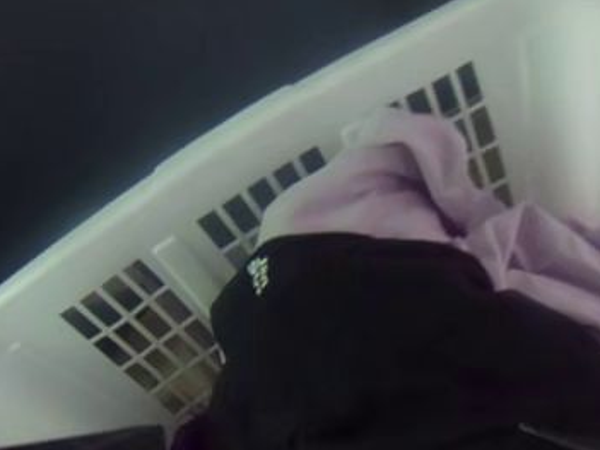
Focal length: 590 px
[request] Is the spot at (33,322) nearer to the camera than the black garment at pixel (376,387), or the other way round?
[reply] the black garment at pixel (376,387)
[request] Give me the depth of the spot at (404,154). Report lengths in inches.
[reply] about 15.4 in
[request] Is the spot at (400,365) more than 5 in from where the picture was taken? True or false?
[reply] true
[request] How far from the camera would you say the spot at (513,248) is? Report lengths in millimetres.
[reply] about 418 mm
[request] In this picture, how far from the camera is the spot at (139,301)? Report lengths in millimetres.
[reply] about 431 mm
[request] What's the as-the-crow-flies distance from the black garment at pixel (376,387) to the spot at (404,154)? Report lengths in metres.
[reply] about 0.161 m
